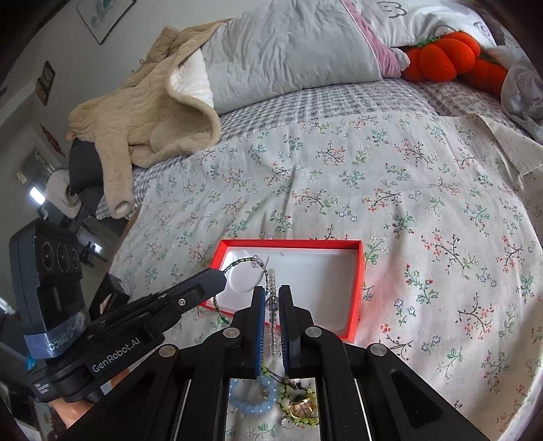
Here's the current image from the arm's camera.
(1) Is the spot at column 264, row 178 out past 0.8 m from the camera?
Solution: No
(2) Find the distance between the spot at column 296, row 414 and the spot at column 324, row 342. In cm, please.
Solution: Around 17.2 cm
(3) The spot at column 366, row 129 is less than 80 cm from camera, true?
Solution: Yes
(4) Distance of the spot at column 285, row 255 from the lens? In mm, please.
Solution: Around 239 mm
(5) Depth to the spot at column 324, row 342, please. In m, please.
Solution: Around 0.071 m
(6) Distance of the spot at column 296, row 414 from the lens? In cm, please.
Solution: Around 16.3 cm
